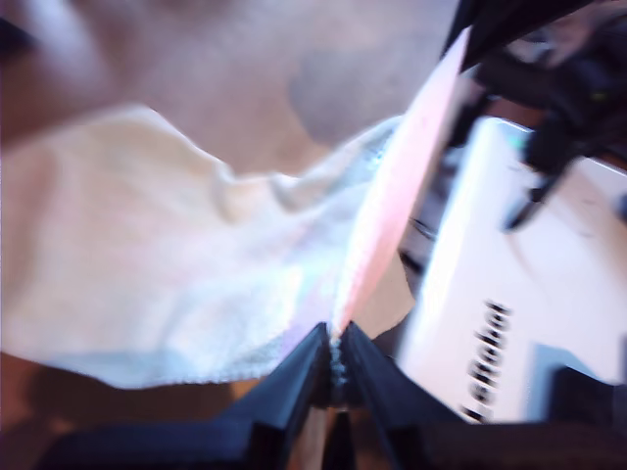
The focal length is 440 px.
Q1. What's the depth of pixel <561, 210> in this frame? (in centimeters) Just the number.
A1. 48.0

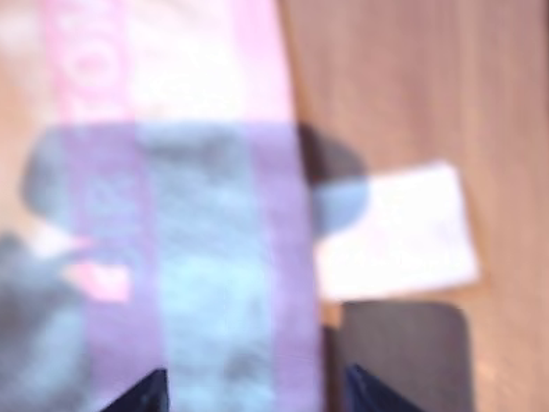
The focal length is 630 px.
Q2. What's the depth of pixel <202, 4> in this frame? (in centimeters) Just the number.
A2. 17.8

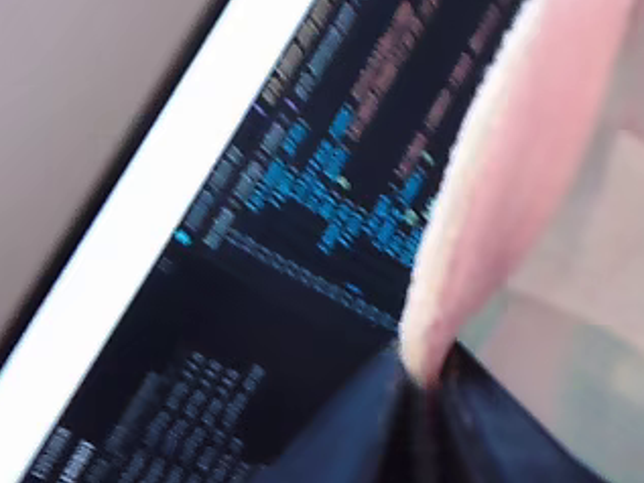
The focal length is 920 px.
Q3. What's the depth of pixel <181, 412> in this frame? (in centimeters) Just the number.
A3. 30.9

